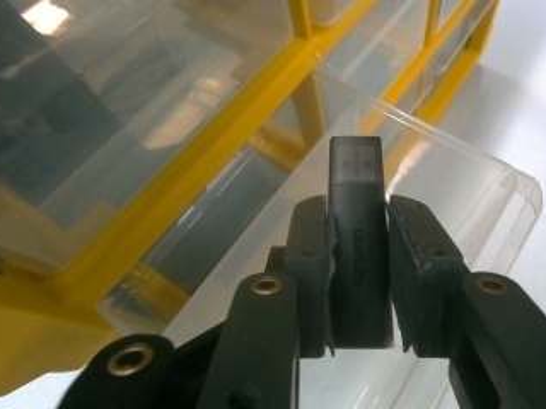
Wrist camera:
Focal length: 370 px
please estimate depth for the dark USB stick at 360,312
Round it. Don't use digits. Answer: eight centimetres
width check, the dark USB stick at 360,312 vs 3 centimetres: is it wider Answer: no
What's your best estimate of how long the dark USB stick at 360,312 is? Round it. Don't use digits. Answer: five centimetres
